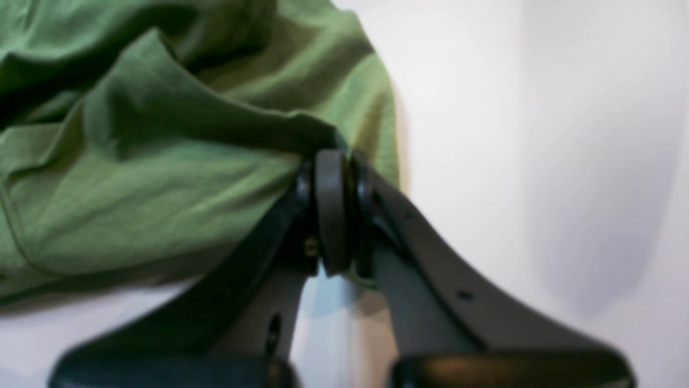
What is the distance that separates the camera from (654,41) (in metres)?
0.155

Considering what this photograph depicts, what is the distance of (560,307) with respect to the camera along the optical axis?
139 mm

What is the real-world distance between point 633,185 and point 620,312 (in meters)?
0.063

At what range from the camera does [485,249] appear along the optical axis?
5.59 inches

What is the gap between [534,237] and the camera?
0.143m

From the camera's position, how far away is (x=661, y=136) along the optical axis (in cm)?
15.0

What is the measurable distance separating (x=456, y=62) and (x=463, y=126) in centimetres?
3.3

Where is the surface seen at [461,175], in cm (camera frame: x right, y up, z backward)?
(5.7, 0.9, -14.6)

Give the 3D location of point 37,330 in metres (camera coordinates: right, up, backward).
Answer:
(-0.149, -0.066, -0.140)

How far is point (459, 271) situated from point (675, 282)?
0.163 m

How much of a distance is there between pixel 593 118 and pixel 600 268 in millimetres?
75

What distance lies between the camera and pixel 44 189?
0.402ft

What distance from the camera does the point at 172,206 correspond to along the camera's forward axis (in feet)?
0.402

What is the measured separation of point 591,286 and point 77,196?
0.234 m

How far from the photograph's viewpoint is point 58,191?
12.3 cm

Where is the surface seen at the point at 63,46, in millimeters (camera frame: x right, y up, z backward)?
(-126, 66, -129)

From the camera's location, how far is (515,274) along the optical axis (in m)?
0.141

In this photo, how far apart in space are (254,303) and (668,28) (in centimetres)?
24.4
